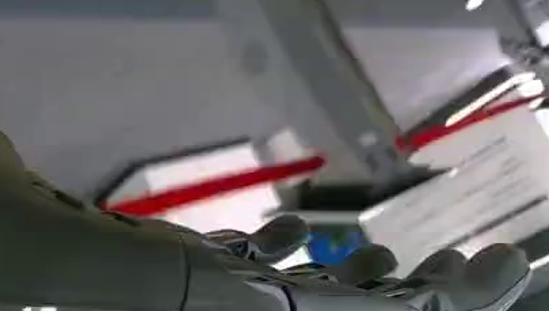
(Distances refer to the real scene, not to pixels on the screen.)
1. how far away is the point at x=286, y=110 from the point at x=536, y=152
689 cm
2. how far away is the point at x=496, y=129 from the point at x=494, y=141
17 cm
3. Compute the depth of the point at x=536, y=152 in camera coordinates.
752 cm
4. Compare the depth of the point at x=494, y=141 and the point at x=286, y=110. Which is farther?
the point at x=494, y=141
